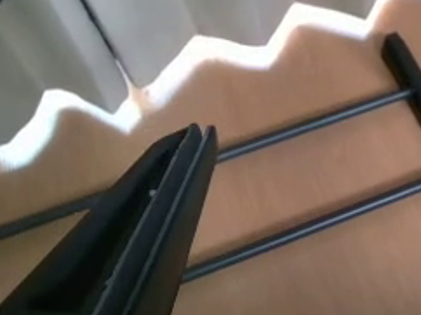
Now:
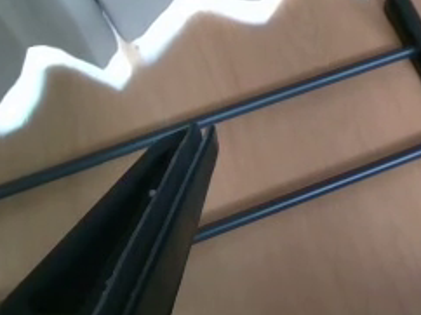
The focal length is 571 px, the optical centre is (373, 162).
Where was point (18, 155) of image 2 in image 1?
[30, 193]
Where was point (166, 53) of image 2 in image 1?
[173, 98]
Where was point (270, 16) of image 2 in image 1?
[273, 62]
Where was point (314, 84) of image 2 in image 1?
[314, 124]
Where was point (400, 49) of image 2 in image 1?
[397, 91]
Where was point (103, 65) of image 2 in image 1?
[113, 109]
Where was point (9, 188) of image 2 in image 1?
[20, 225]
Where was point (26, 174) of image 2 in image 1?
[38, 211]
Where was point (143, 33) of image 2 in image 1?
[153, 80]
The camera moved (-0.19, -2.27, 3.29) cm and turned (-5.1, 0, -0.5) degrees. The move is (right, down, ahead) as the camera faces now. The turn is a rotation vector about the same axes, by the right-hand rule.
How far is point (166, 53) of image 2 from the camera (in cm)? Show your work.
In image 1: (173, 98)
Lens distortion: small
Without the rotation = (173, 98) rotated by (5.1, 0, 0.5) degrees = (171, 44)
Shift in y = 44 − 53 = -9 px, too small to triangulate
Depth by eye ≈ 90.0 cm
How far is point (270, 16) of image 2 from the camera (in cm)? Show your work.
In image 1: (273, 62)
Lens distortion: small
Without the rotation = (273, 62) rotated by (5.1, 0, 0.5) degrees = (272, 8)
Shift in y = 8 − 16 = -8 px, too small to triangulate
Depth by eye ≈ 93.6 cm
